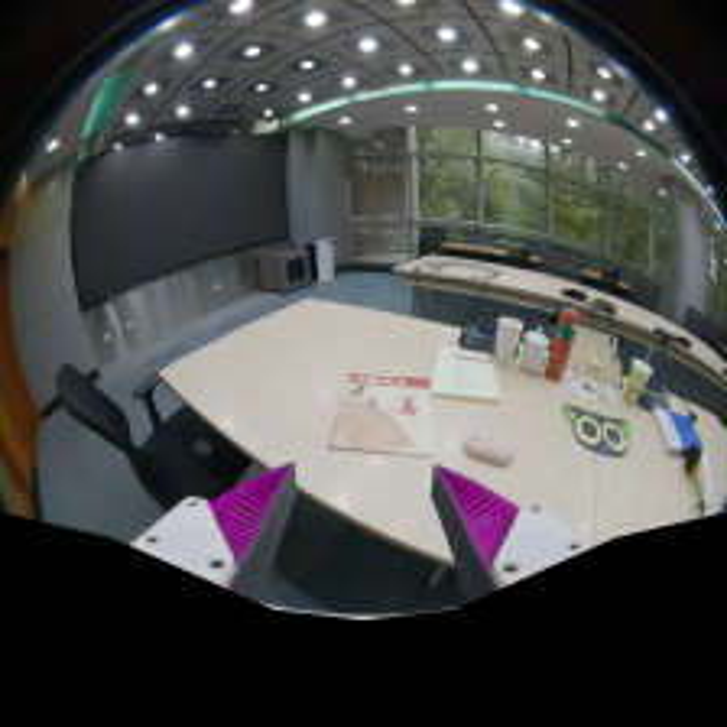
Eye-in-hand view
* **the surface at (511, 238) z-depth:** 166.6 inches
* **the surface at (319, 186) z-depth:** 167.7 inches
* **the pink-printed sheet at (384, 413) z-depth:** 25.1 inches
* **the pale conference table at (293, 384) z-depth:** 29.7 inches
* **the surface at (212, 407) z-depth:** 26.3 inches
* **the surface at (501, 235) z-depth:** 169.0 inches
